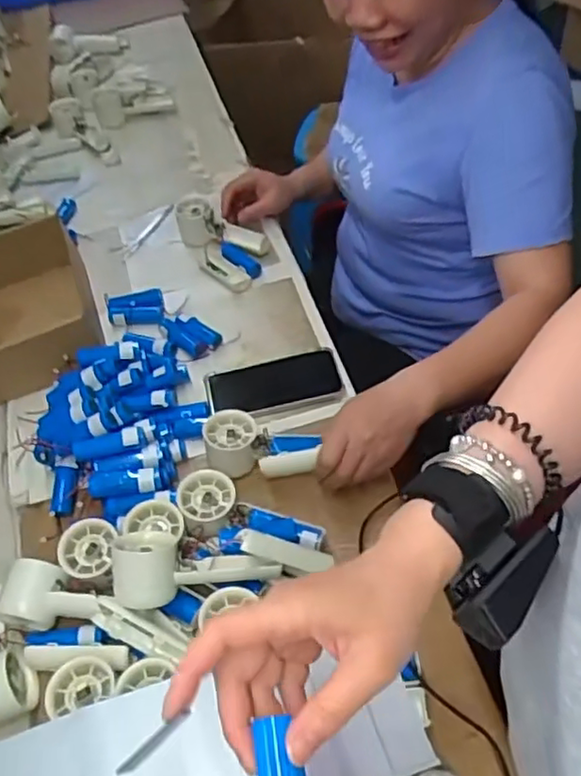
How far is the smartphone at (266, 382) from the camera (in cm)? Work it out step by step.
Opposite edges: (209, 402), (338, 372)
Actual size across the line of sight ~ 16.1 cm
Apparent size = sqrt((338 - 209)**2 + (402 - 372)**2) = 132 px
Focal length ~ 640 px
Depth = focal length * actual size / apparent size = 640 * 16.1 / 132 = 78.1 cm
